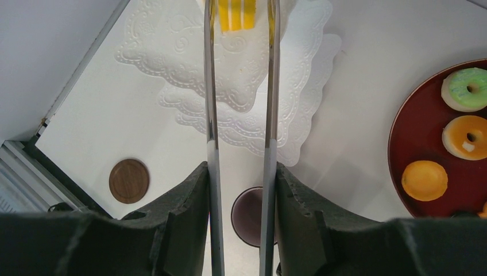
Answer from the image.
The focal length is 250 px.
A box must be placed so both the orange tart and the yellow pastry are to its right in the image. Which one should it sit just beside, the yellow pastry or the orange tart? the yellow pastry
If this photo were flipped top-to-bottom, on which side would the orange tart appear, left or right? right
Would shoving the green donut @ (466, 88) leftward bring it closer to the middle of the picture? yes
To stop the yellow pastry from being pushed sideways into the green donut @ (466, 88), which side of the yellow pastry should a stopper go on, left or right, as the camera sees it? right
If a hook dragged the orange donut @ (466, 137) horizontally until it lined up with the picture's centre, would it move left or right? left
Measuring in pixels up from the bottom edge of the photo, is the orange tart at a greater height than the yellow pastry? no
